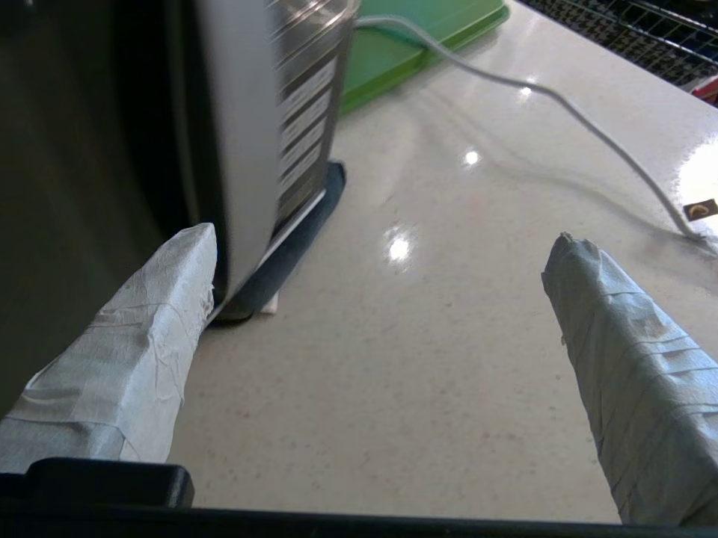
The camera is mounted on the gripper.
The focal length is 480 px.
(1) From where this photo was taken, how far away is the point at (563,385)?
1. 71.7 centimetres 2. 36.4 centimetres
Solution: 2
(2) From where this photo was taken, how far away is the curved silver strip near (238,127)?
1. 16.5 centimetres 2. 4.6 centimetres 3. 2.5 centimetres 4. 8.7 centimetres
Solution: 1
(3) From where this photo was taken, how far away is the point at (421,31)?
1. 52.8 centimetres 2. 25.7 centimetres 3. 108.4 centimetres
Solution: 1
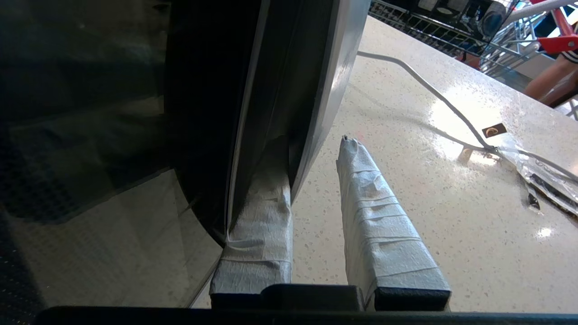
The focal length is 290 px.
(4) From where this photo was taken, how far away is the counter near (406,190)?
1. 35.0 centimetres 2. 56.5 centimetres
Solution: 1
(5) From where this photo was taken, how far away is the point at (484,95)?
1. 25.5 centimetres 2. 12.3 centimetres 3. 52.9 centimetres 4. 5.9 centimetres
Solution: 3
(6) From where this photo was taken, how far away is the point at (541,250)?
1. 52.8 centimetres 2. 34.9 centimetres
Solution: 2
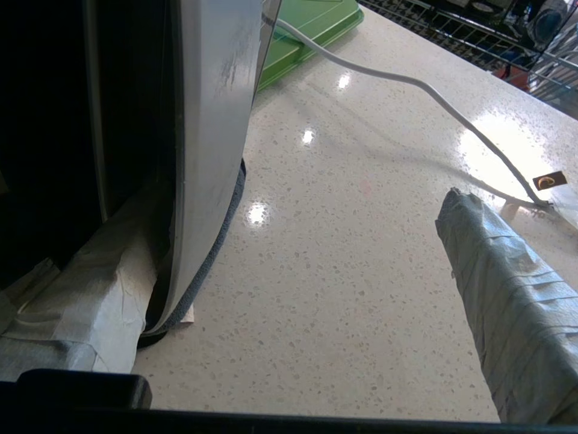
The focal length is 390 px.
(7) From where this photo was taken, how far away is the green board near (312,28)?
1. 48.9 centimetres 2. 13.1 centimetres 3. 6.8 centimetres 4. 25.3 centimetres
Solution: 1
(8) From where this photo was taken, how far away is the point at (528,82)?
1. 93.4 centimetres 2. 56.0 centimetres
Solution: 1
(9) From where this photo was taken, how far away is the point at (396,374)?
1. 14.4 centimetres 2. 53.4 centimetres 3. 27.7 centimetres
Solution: 3
